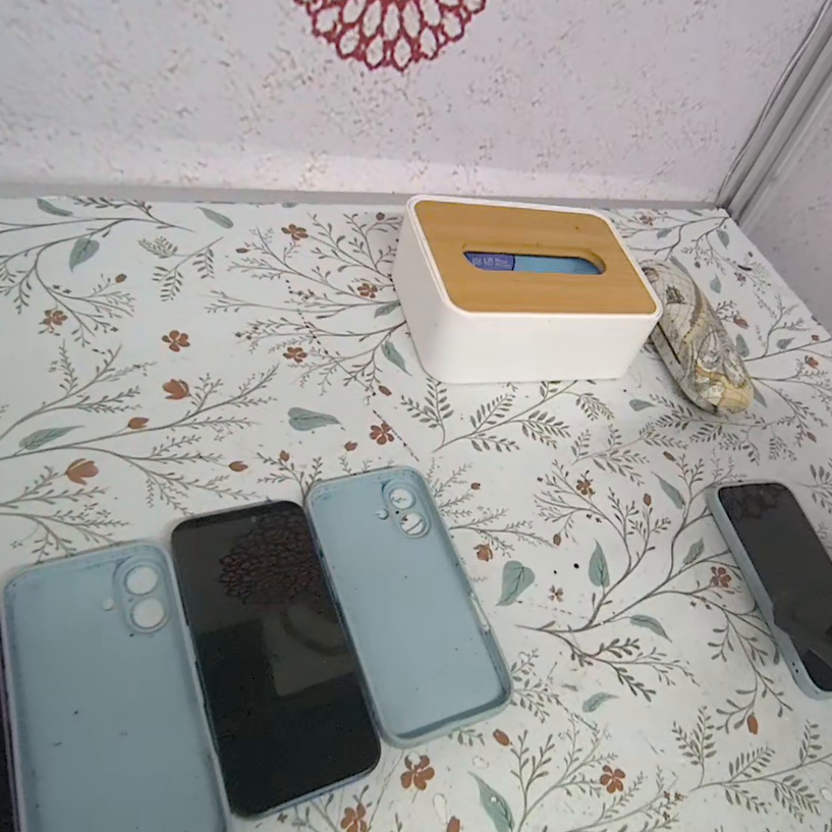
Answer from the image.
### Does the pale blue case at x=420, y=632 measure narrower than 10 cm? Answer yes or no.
yes

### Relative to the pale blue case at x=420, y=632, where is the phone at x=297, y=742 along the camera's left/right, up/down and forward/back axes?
left by 5.1 cm, down by 3.8 cm, back by 5.2 cm

